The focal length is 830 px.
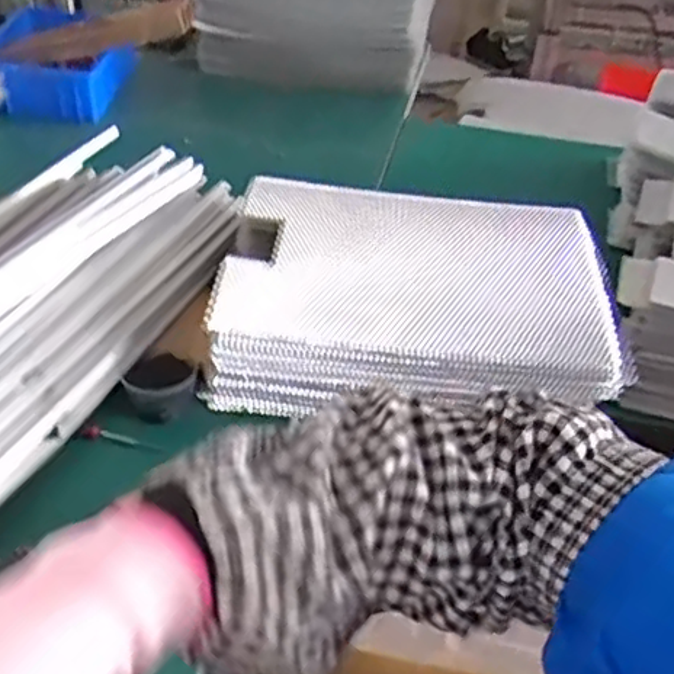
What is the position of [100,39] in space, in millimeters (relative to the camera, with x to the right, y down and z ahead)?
(-321, -403, 1164)

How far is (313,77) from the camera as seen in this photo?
1250 mm

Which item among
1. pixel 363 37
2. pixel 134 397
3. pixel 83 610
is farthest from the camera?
pixel 363 37

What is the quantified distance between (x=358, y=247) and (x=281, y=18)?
498 millimetres

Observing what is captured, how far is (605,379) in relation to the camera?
2.223ft

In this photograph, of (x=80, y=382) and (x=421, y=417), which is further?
(x=80, y=382)

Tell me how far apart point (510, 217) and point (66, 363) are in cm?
45.0

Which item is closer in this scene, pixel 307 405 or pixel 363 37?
pixel 307 405

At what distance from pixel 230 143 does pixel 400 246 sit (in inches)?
25.07

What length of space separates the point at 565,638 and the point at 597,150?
921mm

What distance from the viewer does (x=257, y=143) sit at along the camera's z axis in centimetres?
136.3

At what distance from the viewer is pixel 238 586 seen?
261 mm

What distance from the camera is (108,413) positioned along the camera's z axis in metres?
0.708

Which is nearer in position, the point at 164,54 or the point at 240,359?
the point at 240,359

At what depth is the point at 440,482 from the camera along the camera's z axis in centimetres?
33.3

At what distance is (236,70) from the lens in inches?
50.68

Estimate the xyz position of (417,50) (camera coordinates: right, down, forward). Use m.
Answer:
(0.119, -0.421, 1.244)

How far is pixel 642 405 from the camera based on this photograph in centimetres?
76.0

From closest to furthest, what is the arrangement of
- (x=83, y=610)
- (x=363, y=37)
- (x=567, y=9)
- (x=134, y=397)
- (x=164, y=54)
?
(x=83, y=610) → (x=134, y=397) → (x=363, y=37) → (x=164, y=54) → (x=567, y=9)

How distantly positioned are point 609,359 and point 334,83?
72.9cm

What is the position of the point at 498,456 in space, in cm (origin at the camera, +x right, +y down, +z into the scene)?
(6.8, 5.0, 34.2)

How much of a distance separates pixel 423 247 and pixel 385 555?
0.538 metres

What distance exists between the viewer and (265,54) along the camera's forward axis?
4.068ft
